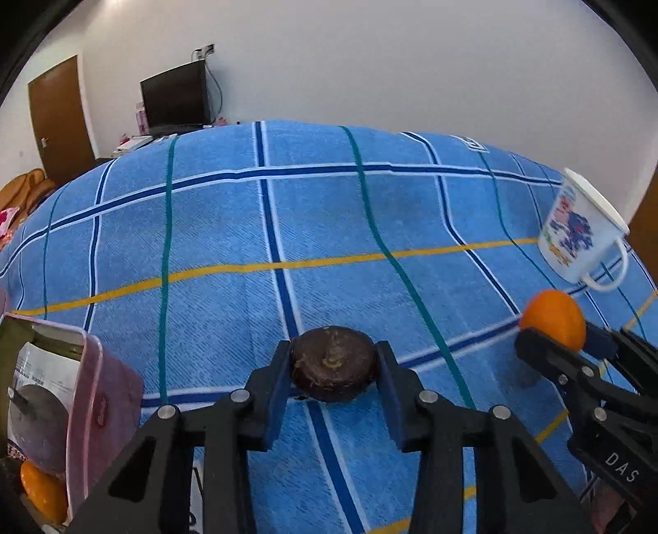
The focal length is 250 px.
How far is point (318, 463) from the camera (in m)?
0.088
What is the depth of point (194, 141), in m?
0.164
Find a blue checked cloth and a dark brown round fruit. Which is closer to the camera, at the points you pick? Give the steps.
Blue checked cloth: pixel (259, 193), depth ≈ 17.2 cm
Dark brown round fruit: pixel (334, 360), depth ≈ 10.0 cm
Depths: 10.0 < 17.2
Closer: dark brown round fruit
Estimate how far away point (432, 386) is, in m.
0.116
